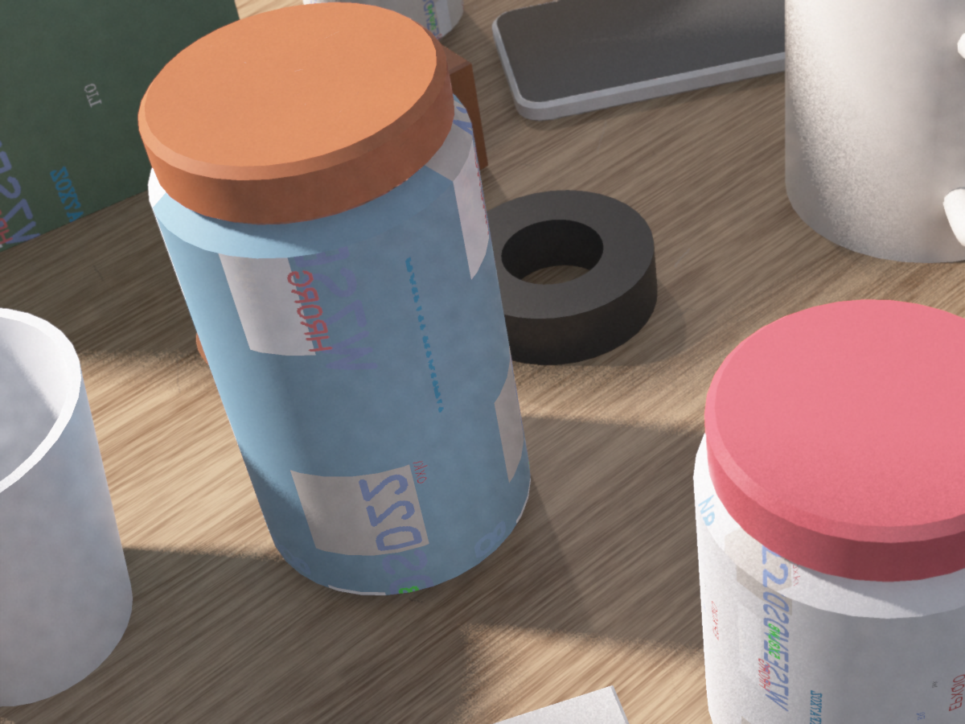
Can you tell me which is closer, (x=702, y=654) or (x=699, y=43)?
(x=702, y=654)

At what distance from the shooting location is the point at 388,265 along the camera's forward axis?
315 mm

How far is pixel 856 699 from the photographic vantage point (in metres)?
0.287

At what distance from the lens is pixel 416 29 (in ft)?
1.082

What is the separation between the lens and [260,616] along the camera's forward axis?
1.287ft

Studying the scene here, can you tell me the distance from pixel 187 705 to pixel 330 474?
0.074 metres

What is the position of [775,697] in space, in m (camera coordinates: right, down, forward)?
(0.060, 0.068, 0.300)

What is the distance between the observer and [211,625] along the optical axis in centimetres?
39.2

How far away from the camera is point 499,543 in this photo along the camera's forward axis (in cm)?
39.1

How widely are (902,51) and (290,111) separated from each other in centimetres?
19.0

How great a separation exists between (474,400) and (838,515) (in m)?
0.116

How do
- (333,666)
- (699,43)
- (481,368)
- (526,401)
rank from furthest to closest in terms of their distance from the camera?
(699,43) → (526,401) → (333,666) → (481,368)

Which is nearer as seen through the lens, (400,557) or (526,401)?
(400,557)

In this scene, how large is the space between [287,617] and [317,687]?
0.082ft

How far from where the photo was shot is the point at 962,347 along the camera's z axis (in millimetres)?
288

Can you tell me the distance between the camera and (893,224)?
452mm

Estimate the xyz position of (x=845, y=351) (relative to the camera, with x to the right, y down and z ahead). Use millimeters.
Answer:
(72, -2, 292)
